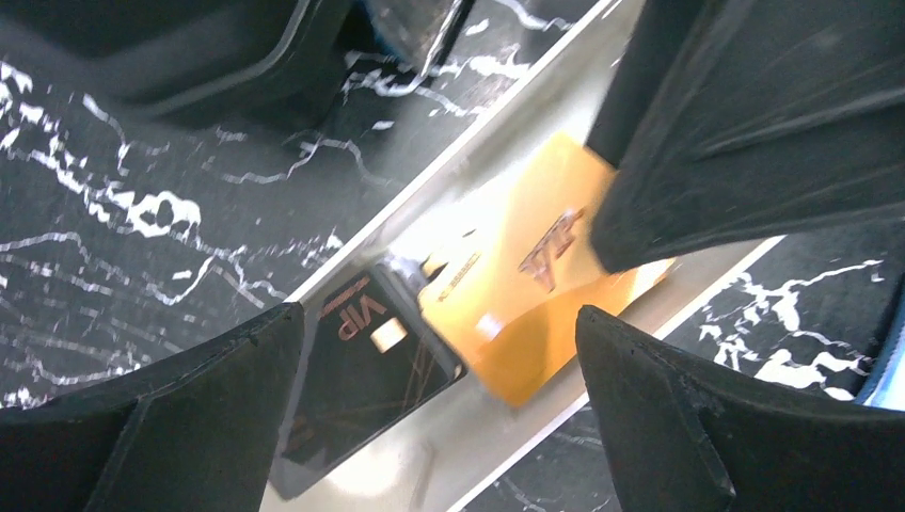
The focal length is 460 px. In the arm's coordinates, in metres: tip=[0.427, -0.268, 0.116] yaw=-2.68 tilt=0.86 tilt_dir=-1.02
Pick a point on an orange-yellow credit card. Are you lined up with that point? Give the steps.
Orange-yellow credit card: pixel (520, 272)
Where the gripper would land if lowered straight down: (445, 304)
Gap right in the picture ≈ 0.029 m
Gap up in the picture ≈ 0.013 m
Picture right, in the arm's axes = (cos(yaw), sin(yaw)) = (cos(-2.68), sin(-2.68)) = (-0.895, -0.445)
Picture up, in the arm's axes = (-sin(yaw), cos(yaw)) = (0.445, -0.895)
Move = gap right × picture right + gap up × picture up = 0.029 × (-0.895, -0.445) + 0.013 × (0.445, -0.895) = (-0.020, -0.025) m
Goal = tip + move = (0.427, -0.268) + (-0.020, -0.025) = (0.407, -0.293) m
Distance to move = √((-0.020)² + (-0.025)²) = 0.032 m
Lined up (within 0.02 m)? 0.032 ≥ 0.02, so no
